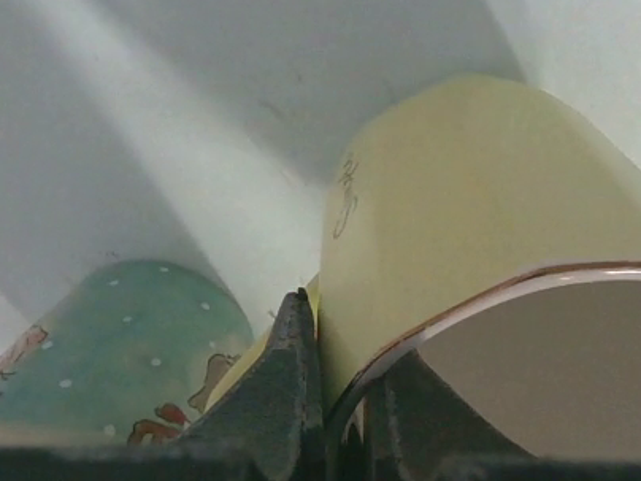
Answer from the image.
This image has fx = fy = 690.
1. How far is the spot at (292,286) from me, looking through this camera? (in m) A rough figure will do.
approximately 0.24 m
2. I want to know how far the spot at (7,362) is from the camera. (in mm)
approximately 200 mm
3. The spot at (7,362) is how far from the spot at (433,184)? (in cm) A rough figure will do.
approximately 14 cm
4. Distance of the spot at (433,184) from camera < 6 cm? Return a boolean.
false
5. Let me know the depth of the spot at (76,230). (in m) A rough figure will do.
approximately 0.24 m
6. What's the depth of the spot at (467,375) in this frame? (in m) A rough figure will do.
approximately 0.16 m
